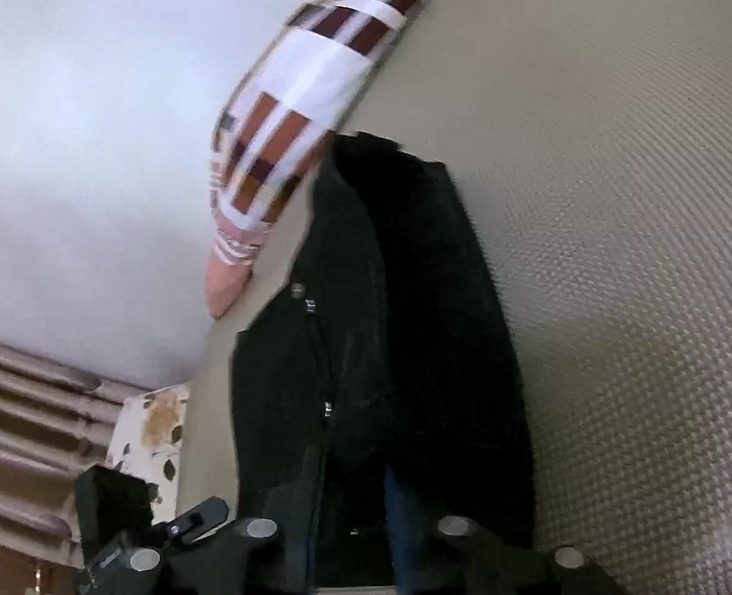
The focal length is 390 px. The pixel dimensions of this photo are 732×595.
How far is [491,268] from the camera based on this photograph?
0.159m

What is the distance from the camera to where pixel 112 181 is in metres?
0.677

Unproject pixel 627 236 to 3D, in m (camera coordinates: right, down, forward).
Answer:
(0.086, -0.023, 0.106)

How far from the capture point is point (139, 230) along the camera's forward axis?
78.4 cm

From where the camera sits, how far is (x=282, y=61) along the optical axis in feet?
1.507

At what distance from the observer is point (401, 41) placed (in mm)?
394

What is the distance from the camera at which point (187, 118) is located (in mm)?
616

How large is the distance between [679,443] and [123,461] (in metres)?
1.146

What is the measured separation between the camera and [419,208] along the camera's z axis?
180 mm

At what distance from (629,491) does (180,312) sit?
1098 mm

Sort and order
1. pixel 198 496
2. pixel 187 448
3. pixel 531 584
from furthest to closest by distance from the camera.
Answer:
pixel 187 448 > pixel 198 496 > pixel 531 584

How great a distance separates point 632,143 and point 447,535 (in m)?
0.144

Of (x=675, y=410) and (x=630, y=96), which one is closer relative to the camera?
(x=675, y=410)

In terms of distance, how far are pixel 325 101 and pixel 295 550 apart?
480 mm

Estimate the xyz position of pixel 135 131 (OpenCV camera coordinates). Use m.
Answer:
(-0.439, -0.344, 0.610)

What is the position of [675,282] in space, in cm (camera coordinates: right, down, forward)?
(9.0, -0.8, 8.7)

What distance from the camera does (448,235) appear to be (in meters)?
0.167

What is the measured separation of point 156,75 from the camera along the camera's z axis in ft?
1.763

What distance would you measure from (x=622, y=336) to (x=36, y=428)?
58.24 inches

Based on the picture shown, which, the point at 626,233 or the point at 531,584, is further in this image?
the point at 626,233

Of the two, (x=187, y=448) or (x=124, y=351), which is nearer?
(x=187, y=448)

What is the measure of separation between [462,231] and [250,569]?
152 millimetres

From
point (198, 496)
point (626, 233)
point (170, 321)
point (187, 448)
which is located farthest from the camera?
point (170, 321)
